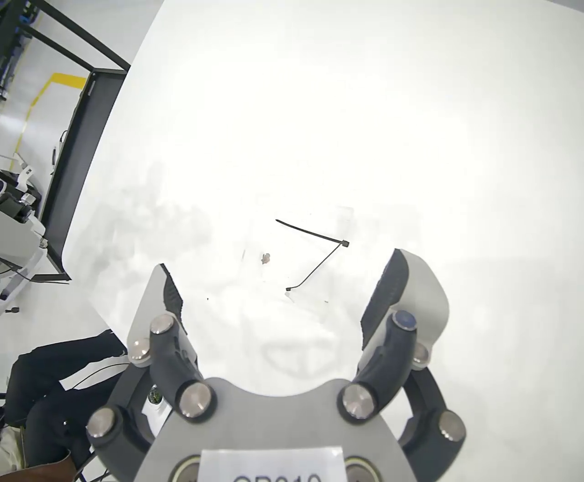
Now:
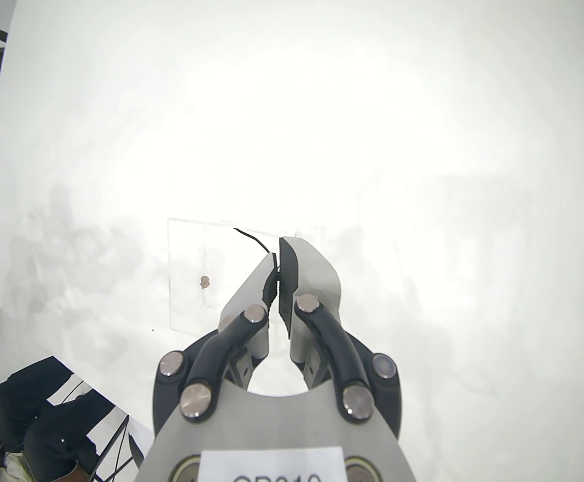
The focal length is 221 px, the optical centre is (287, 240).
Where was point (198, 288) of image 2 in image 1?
[258, 263]
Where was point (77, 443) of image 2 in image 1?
[76, 432]
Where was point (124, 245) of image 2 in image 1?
[201, 220]
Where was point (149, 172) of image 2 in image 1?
[236, 163]
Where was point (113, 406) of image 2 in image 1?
hidden
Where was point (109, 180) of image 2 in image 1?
[201, 168]
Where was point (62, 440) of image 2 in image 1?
[64, 422]
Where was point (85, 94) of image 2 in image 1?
[195, 102]
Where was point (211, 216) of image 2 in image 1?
[282, 202]
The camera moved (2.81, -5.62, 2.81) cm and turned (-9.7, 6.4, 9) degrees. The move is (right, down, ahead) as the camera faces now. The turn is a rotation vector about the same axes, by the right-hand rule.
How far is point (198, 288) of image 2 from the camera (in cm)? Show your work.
In image 1: (258, 263)
Lens distortion: small
Without the rotation = (258, 263) rotated by (9.7, -6.4, -9) degrees = (234, 232)
Parallax in y = 232 - 288 = -56 px
Pixels from centre = 232 - 240 = -8 px
Depth = (focal length * move down - pixels from centre * move ahead) / parallax = (221 * (-5.62) - (-8) * 2.81) / (-56) = (-1242.02 - (-22.48)) / (-56) = -1219.54 / (-56) = 21.8 cm
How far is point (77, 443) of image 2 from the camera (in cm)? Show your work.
In image 1: (76, 432)
Lens distortion: too large to triangulate
Estimated depth: about 69.3 cm
